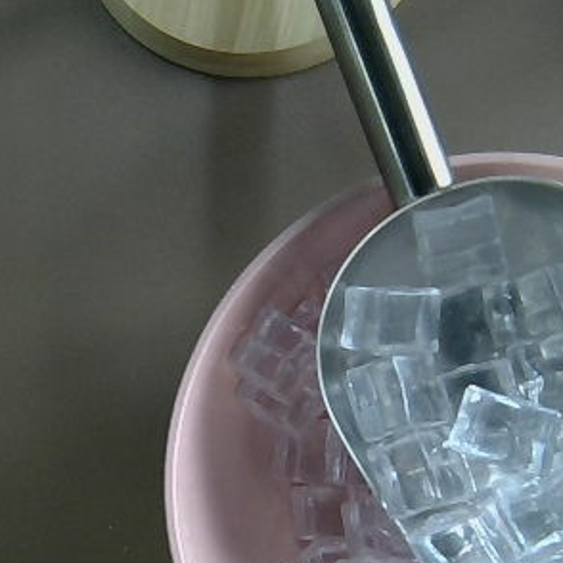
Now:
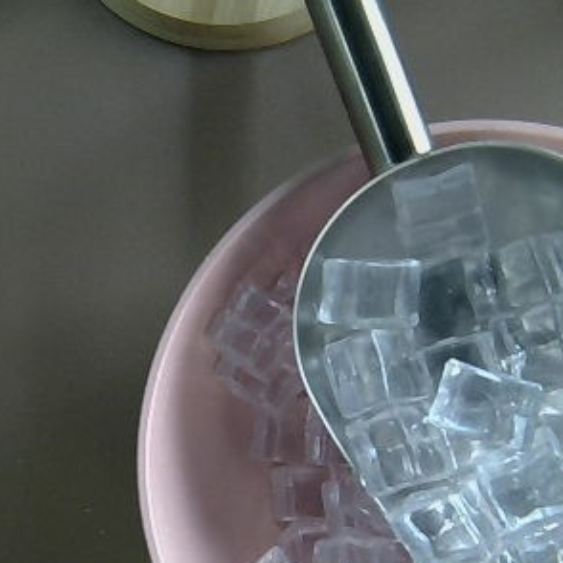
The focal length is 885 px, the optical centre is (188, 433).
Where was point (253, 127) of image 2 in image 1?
[274, 153]
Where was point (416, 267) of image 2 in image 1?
[436, 295]
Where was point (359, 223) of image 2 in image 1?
[380, 252]
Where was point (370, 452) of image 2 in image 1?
[391, 475]
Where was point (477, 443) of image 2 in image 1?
[496, 467]
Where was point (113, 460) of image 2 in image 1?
[136, 479]
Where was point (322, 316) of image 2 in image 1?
[344, 342]
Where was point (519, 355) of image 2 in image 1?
[537, 380]
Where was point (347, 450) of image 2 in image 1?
[368, 474]
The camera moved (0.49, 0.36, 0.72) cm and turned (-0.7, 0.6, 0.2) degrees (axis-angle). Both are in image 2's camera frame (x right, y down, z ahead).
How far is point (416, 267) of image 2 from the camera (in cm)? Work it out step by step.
Same point in image 1: (436, 295)
Lens distortion: small
Corrected for the turn = (436, 295) rotated by (0.7, -0.6, -0.2) degrees = (426, 283)
Parallax in y = 283 - 267 = 16 px
Pixels from centre = 283 - 433 = -150 px
Depth = (focal length · move down - pixels from centre · move ahead) / parallax = (885 · 0.36 - (-150) · 0.72) / 16 = (318.6 - (-108)) / 16 = 426.6 / 16 = 26.7 cm
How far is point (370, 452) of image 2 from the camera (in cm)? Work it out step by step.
Same point in image 1: (391, 475)
Lens distortion: small
Corrected for the turn = (391, 475) rotated by (0.7, -0.6, -0.2) degrees = (381, 463)
Parallax in x = 381 - 370 = 11 px
Pixels from centre = 381 - 188 = 193 px
Depth = (focal length · move right - pixels from centre · move ahead) / parallax = (885 · 0.49 - 193 · 0.72) / 11 = (433.65 - 138.96) / 11 = 294.69 / 11 = 26.8 cm
